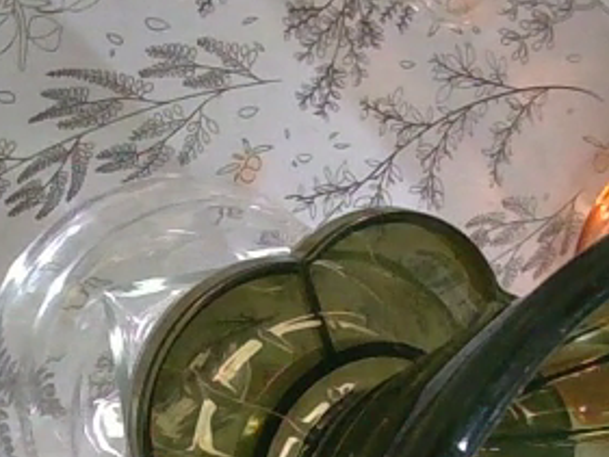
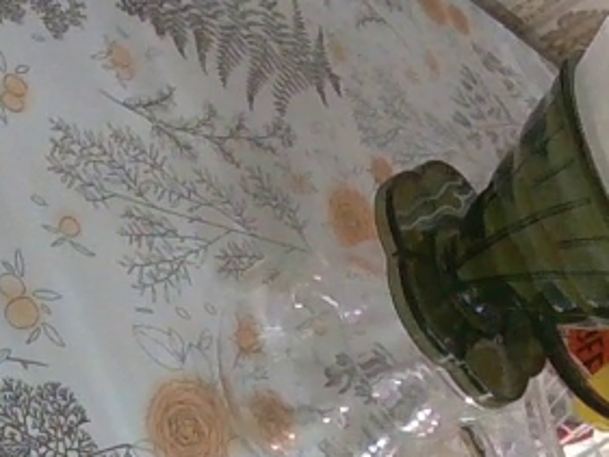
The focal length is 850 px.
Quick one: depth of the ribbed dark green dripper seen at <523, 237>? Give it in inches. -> 10.2
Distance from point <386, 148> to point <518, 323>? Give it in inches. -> 9.2
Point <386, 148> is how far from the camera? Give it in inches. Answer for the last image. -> 20.4
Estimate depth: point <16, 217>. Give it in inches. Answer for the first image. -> 9.0
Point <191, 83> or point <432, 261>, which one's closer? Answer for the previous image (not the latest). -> point <432, 261>
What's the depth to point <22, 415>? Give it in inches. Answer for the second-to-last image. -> 9.1
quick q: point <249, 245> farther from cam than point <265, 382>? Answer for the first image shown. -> Yes.
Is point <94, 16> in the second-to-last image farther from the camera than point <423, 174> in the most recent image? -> No.
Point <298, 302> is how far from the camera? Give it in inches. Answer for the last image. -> 15.6
